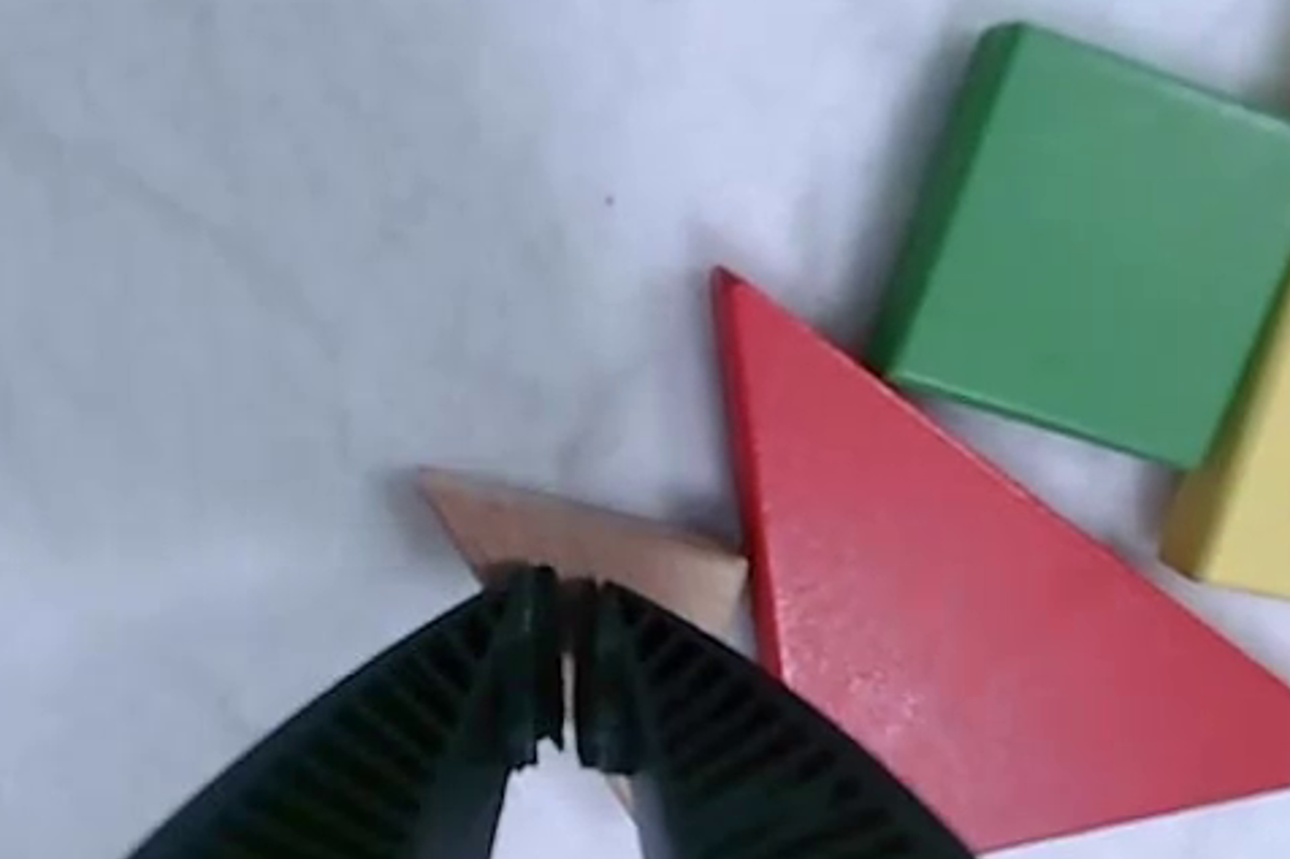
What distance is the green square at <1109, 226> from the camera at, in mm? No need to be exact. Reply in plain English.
Its depth is about 115mm.
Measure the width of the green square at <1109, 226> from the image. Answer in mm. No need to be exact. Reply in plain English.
Roughly 35mm.
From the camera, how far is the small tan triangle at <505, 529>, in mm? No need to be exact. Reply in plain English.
Depth: 124mm.
